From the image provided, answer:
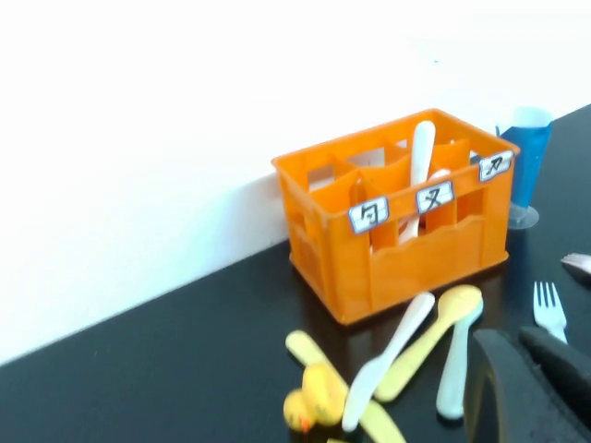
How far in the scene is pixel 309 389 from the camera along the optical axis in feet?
1.395

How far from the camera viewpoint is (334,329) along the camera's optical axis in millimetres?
536

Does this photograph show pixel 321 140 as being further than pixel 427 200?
Yes

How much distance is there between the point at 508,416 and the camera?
79 mm

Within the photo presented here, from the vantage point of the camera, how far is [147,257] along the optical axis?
0.593 m

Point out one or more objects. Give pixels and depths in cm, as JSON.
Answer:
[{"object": "mint spoon", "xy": [454, 365], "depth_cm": 47.8}]

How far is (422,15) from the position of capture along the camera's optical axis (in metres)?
0.649

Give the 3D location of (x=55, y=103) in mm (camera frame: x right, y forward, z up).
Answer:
(-204, 485, 108)

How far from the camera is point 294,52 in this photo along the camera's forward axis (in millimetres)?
582

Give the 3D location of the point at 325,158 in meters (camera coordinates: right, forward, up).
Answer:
(0.036, 0.600, 0.076)

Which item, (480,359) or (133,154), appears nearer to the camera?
(480,359)

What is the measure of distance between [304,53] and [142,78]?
0.571ft

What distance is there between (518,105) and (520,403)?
0.803 metres

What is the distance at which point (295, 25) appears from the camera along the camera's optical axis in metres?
0.571

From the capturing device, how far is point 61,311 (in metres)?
0.568

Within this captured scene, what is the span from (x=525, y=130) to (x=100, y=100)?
0.421 meters

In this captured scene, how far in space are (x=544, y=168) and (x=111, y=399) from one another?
1.975 ft

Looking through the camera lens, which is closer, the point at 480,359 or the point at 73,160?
the point at 480,359
